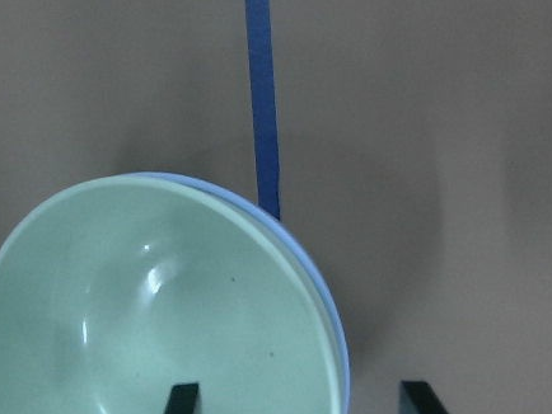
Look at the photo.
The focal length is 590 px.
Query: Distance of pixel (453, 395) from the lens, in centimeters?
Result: Roughly 24.5 centimeters
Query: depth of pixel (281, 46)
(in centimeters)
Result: Roughly 24.4 centimeters
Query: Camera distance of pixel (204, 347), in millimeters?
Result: Roughly 256 millimeters
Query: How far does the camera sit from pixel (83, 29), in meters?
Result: Roughly 0.261 meters
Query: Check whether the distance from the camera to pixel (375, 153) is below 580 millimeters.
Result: Yes
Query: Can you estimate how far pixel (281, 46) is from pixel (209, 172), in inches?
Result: Roughly 2.4 inches
